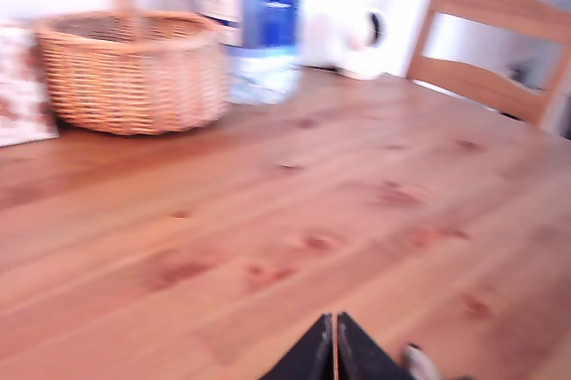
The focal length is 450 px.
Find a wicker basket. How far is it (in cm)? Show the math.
Pixel: (130, 74)
Opposite edges: (131, 13), (131, 133)
Apparent span = 133 − 13 = 120 px
Physical span ≈ 13.4 cm
Distance = focal length × physical span / apparent span = 450 × 13.4 / 120 = 50.2 cm
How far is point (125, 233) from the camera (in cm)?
38.4
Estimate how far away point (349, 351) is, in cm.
10.5
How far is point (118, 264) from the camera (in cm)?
35.5
